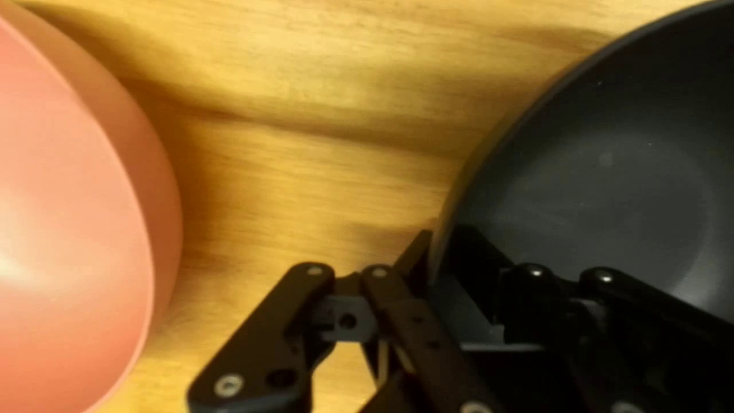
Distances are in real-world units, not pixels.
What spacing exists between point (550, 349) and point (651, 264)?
11.6 centimetres

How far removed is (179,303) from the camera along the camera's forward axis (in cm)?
21.3

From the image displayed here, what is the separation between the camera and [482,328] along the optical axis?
16.8 cm

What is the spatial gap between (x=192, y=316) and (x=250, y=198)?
74mm

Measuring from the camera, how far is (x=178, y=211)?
0.169 m

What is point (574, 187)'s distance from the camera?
6.69 inches

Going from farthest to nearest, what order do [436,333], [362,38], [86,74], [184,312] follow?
1. [184,312]
2. [362,38]
3. [86,74]
4. [436,333]

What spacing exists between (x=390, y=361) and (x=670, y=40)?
119 millimetres

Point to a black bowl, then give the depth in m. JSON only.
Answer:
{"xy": [619, 190], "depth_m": 0.170}

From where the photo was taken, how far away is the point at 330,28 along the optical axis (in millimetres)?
166

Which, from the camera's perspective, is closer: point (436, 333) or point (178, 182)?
point (436, 333)

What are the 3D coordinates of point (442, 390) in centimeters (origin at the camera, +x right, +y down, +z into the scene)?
(1.3, 3.1, 7.2)

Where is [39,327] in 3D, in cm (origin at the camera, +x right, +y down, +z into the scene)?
(-15.4, 5.6, 19.7)

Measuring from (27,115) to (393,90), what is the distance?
158mm

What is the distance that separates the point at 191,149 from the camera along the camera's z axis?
7.33 inches

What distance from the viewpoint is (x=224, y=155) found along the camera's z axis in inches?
7.31

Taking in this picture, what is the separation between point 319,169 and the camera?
185 mm

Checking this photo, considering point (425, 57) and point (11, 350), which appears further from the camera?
point (11, 350)
